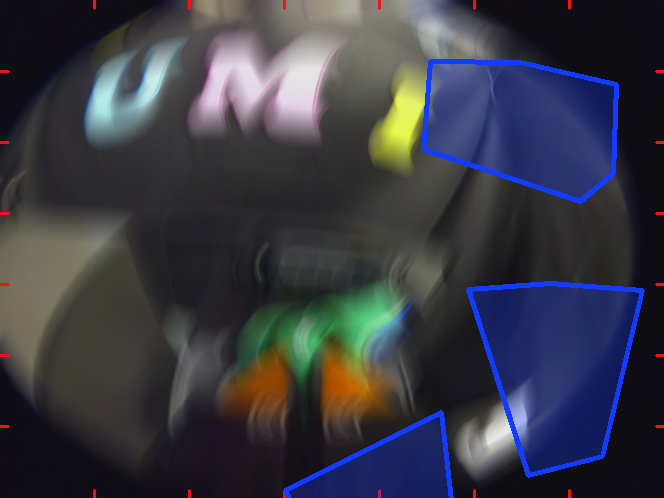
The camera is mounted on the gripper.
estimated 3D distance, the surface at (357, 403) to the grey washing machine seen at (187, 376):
30.1 centimetres
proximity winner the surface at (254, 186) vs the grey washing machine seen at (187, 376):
the grey washing machine seen at (187, 376)
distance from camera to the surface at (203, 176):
50.7 centimetres
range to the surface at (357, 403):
7.5 centimetres
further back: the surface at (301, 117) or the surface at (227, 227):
the surface at (301, 117)
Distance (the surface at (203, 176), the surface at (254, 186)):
15.0 centimetres
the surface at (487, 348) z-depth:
59.0 centimetres
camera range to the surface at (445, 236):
80.3 centimetres
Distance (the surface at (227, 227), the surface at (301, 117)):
47.0 centimetres
